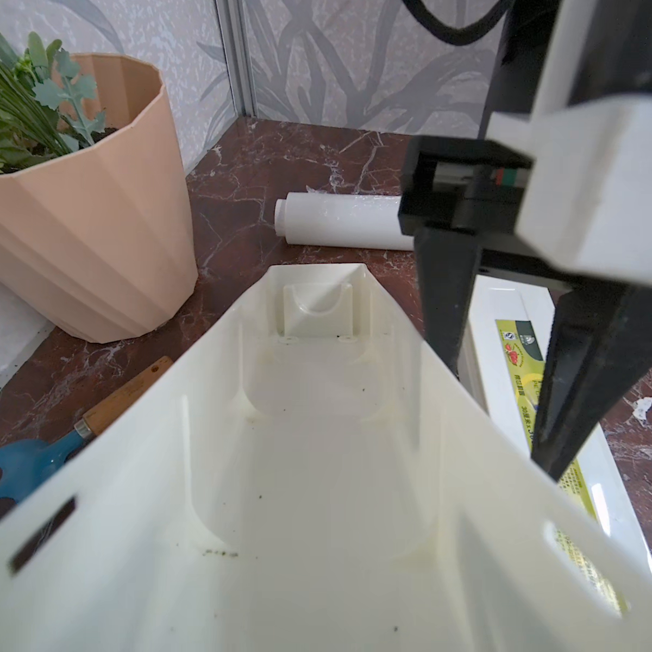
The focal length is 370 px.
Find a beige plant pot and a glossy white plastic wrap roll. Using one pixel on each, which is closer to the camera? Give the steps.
Beige plant pot: at (79, 227), depth: about 25.3 cm
Glossy white plastic wrap roll: at (332, 220), depth: about 40.4 cm
Depths: 25.3 < 40.4
Closer: beige plant pot
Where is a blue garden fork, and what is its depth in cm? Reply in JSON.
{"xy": [28, 460], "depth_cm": 28.2}
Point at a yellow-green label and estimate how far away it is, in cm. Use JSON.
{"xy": [524, 361], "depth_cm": 30.0}
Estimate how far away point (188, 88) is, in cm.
57.4
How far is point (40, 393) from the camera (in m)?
0.341
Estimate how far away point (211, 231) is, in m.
0.471
